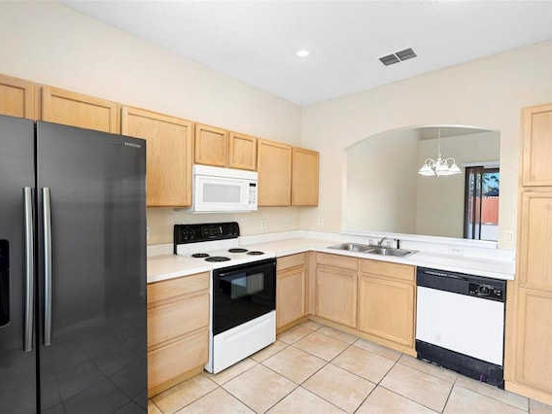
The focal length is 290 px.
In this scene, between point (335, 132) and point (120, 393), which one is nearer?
point (120, 393)

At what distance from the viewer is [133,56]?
247cm

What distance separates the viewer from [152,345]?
2.02 m

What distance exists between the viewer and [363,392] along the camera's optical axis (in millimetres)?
2240

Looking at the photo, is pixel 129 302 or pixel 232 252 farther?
pixel 232 252

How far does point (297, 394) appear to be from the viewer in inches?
86.6

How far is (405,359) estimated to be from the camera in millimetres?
2734

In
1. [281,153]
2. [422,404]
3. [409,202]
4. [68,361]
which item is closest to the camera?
[68,361]

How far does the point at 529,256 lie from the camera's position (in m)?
2.17

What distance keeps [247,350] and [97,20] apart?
3048 mm

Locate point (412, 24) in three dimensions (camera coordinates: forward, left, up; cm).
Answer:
(227, -106, 142)

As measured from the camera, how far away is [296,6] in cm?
206

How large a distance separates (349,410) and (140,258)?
1.78 meters

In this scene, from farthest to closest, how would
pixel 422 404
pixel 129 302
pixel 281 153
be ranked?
pixel 281 153, pixel 422 404, pixel 129 302

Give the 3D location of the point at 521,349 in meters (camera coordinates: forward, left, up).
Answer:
(2.21, -1.85, -1.07)

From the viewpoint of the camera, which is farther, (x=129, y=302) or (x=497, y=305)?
(x=497, y=305)

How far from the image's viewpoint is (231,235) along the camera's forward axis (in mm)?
3265

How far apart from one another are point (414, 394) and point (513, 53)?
10.0 feet

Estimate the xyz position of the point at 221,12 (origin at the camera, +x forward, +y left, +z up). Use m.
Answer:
(2.12, 0.41, 1.45)

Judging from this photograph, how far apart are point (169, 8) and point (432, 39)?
2152 millimetres

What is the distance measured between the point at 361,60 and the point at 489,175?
13.4ft

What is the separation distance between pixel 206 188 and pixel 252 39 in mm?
1363

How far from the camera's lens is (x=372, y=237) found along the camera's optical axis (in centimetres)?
355
